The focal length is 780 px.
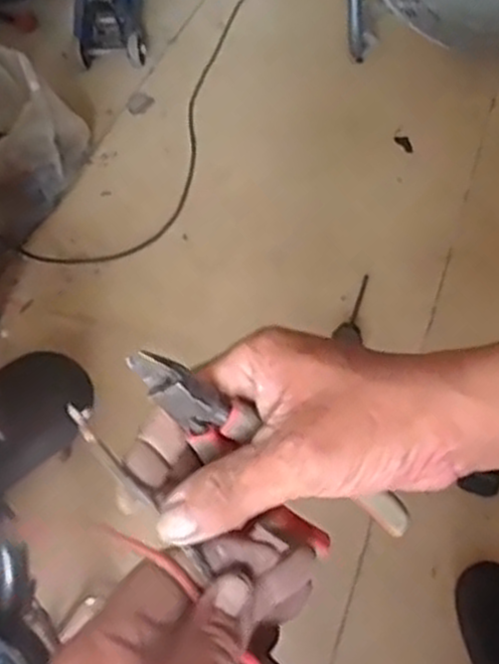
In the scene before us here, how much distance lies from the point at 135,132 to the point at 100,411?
49.8cm

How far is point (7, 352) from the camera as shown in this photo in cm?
105.6

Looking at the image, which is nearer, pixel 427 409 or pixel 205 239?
pixel 427 409

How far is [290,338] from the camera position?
1.135 feet

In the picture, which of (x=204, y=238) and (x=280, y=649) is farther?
(x=204, y=238)

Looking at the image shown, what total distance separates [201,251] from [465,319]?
37.7cm

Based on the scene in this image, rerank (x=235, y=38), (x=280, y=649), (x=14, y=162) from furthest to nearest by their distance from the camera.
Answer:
(x=235, y=38)
(x=14, y=162)
(x=280, y=649)

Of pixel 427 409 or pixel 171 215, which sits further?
pixel 171 215

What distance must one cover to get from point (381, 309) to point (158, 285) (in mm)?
306

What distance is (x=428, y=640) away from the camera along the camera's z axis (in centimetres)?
82.1

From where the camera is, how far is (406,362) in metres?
0.33

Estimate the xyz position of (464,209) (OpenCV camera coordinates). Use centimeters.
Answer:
(32.6, -18.5, 115.4)

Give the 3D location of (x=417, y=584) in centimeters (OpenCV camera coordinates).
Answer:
(17.5, 25.8, 84.1)

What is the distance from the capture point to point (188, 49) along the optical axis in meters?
1.36

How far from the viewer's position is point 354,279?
106.2 centimetres

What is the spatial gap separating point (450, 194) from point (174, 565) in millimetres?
916

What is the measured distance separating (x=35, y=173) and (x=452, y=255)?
600 millimetres

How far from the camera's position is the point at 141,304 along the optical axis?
1075mm

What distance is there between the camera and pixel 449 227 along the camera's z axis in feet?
3.62

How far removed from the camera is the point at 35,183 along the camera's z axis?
1.14 meters

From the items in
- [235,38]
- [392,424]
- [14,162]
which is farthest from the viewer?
[235,38]

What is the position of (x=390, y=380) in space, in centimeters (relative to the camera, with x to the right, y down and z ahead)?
(5.9, 2.0, 32.7)

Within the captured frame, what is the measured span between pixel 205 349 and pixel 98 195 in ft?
1.04
